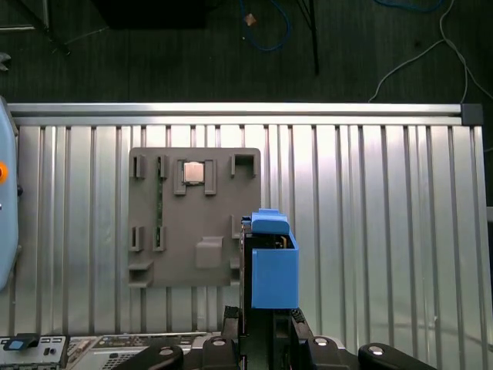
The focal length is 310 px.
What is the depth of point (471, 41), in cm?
142.5
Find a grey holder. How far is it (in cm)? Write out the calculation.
Location: (190, 196)
Opposite edges: (194, 148), (194, 285)
Span in the image = 285 - 148 = 137 px
Physical span ~ 21.4 cm
Depth = focal length * physical span / span in the image = 310 * 21.4 / 137 = 48.4 cm
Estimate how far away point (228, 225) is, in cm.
47.8
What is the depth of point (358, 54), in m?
1.383
